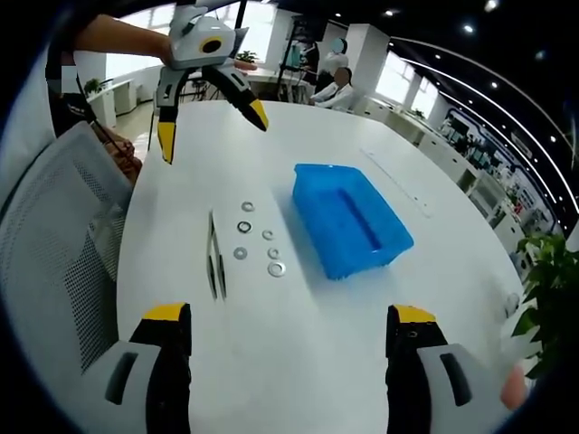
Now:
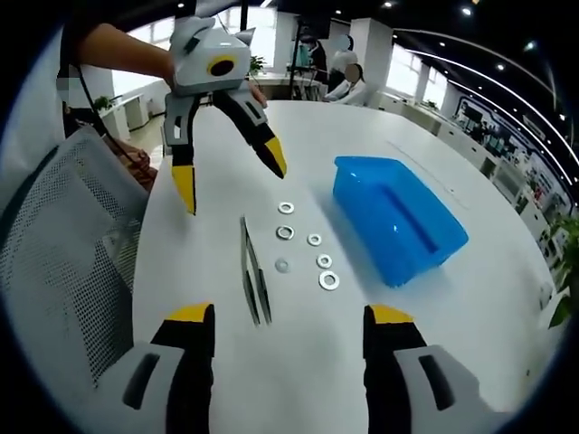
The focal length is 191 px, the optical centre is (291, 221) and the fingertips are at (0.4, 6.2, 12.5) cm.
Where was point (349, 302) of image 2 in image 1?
[292, 288]
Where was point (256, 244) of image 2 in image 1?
[219, 235]
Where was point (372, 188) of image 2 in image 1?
[329, 193]
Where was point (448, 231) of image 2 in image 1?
[394, 234]
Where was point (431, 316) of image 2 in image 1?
[371, 311]
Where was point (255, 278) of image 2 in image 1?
[216, 261]
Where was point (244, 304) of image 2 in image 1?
[206, 282]
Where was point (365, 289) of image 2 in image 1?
[308, 279]
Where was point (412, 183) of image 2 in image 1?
[367, 189]
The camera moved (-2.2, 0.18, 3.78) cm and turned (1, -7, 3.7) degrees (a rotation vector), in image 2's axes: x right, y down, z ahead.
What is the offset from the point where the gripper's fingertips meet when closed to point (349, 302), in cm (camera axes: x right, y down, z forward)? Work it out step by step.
Match in image 1: (292, 288)
Lens distortion: too large to triangulate
Depth ~ 15.4 cm
Right of the camera ~ 5.2 cm
Down from the camera ~ 7.2 cm
From the fingertips = (right, down, depth) - fingertips = (5.2, 7.2, 15.4) - (0.4, 6.2, 12.5) = (4.8, 1.0, 2.9) cm
Between the fingers? no
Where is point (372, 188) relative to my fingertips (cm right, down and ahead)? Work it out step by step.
Match in image 1: (329, 193)
Lens distortion: too large to triangulate
Depth ~ 27.5 cm
Right of the camera ~ 12.6 cm
Down from the camera ~ -5.1 cm
From the fingertips = (right, down, depth) - fingertips = (12.6, -5.1, 27.5) - (0.4, 6.2, 12.5) = (12.2, -11.3, 15.0) cm
Between the fingers? no
